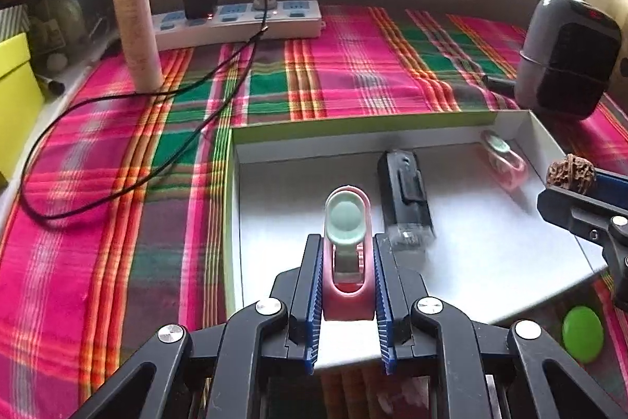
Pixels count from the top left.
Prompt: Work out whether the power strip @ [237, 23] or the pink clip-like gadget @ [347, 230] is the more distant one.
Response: the power strip

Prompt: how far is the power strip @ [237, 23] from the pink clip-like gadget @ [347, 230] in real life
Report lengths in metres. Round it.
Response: 0.32 metres

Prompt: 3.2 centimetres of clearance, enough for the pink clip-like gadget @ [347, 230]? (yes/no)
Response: yes

